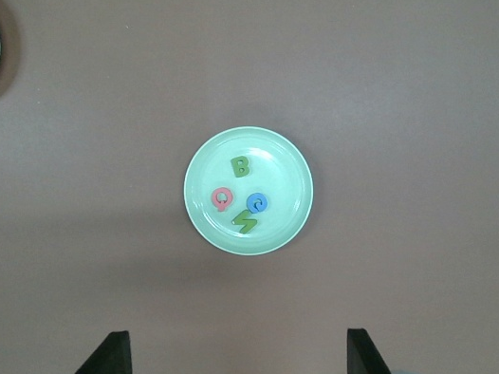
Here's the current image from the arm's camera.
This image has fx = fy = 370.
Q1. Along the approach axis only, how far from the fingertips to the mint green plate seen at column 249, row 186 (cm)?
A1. 42.8

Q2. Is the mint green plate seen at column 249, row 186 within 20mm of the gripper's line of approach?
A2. no

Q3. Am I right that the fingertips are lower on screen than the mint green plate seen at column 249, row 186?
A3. yes

